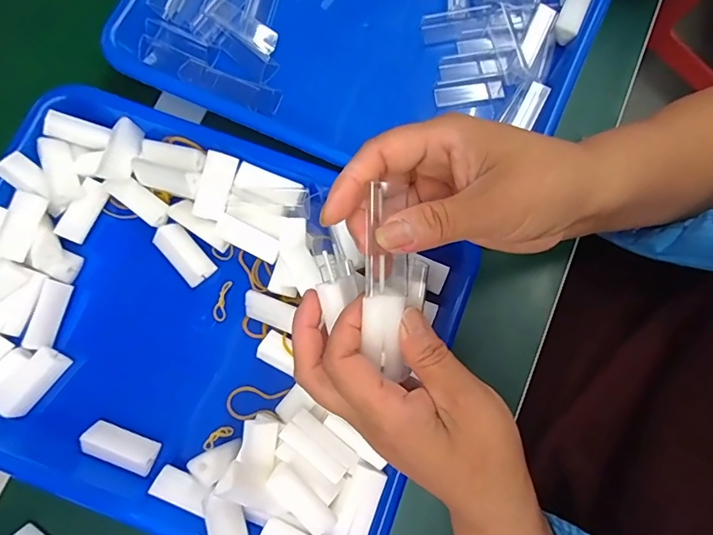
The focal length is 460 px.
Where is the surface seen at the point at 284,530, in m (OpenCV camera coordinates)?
(-0.042, 0.157, 0.281)

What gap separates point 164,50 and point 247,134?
10.8 centimetres

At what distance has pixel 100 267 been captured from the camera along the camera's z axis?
363mm

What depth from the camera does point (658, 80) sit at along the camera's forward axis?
3.607 ft

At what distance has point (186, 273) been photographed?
0.336m

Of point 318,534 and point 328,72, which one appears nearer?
point 318,534

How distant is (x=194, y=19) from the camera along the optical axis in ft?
1.228

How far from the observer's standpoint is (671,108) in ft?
0.859

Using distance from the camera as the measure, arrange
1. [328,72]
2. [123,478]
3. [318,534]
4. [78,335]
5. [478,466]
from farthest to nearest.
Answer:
[328,72] → [78,335] → [123,478] → [318,534] → [478,466]

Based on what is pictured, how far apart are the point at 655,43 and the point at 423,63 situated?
0.995 m

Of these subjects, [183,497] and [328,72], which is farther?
[328,72]

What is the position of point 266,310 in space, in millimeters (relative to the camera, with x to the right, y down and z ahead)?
(-59, 29, 320)

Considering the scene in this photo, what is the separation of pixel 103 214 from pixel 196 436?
175 millimetres

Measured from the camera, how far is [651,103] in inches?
44.83

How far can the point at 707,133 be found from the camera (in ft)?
0.817

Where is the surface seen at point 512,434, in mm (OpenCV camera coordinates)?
(73, 77, 208)

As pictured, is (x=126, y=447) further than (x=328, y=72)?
No

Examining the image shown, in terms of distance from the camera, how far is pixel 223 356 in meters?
0.330

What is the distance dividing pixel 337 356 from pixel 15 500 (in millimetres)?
270

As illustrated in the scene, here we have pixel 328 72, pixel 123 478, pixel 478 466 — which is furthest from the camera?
pixel 328 72

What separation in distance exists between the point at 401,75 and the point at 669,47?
1010 mm

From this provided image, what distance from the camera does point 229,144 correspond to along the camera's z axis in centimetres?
33.2

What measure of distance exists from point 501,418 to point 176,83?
0.314 meters
